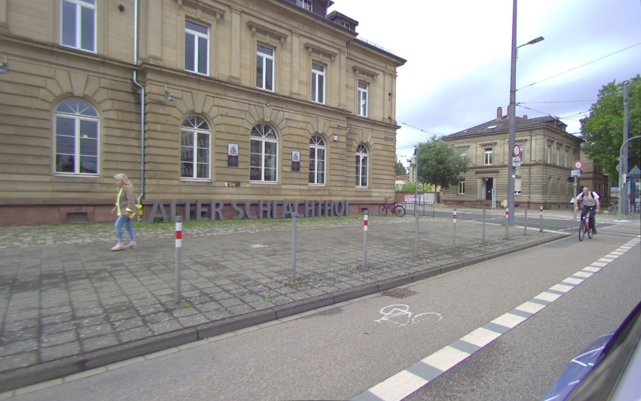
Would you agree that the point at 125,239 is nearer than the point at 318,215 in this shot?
Yes

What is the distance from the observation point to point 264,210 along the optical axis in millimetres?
16081

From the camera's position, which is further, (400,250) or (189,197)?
(189,197)

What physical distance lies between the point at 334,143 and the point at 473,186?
3436 cm

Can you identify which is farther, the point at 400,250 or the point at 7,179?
the point at 7,179

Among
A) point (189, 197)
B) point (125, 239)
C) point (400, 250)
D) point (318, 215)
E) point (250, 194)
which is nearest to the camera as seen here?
point (125, 239)

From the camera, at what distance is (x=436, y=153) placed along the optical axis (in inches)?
1642

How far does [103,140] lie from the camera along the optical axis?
1229cm

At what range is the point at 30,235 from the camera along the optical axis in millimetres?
9242

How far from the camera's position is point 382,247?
29.1 ft

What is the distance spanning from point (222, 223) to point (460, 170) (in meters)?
37.4

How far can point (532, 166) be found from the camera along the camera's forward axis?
40.3 metres

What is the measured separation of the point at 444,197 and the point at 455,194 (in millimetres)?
1874

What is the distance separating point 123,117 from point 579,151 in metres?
57.8

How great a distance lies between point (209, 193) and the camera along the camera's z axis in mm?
14296

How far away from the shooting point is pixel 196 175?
14211 mm

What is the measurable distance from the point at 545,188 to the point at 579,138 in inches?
592

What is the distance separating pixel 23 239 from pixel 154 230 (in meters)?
3.25

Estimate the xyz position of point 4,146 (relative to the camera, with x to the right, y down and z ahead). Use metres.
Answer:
(-10.00, -1.54, 10.61)

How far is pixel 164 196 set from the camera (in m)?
13.2

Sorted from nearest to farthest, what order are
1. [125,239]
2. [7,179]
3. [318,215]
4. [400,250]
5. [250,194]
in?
[125,239]
[400,250]
[7,179]
[250,194]
[318,215]

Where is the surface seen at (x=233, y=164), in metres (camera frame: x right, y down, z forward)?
(-3.74, -1.38, 14.92)

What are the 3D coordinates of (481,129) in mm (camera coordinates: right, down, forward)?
(22896, -9034, 46006)
